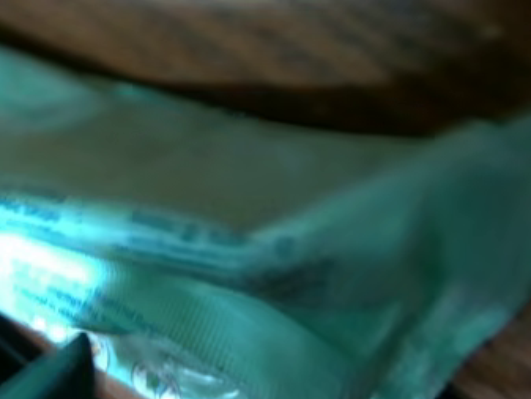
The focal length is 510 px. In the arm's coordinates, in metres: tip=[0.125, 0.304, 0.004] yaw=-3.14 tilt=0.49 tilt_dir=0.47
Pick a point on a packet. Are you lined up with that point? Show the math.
Packet: at (284, 264)
Going straight down, the gripper lands at: (227, 362)
Gap right in the image ≈ 0.009 m
Gap up in the image ≈ 0.034 m
Image right, in the arm's axes = (cos(yaw), sin(yaw)) = (cos(-3.14), sin(-3.14)) = (-1.000, -0.002)
Image up, in the arm's axes = (-sin(yaw), cos(yaw)) = (0.002, -1.000)
Move = gap right * image right + gap up * image up = 0.009 * (-1.000, -0.002) + 0.034 * (0.002, -1.000) = (-0.009, -0.034) m
Target = tip + move = (0.125, 0.304) + (-0.009, -0.034) = (0.116, 0.270) m
Distance to move = sqrt((-0.009)^2 + (-0.034)^2) = 0.035 m
Lined up (within 0.02 m)? 0.035 >= 0.02, so no
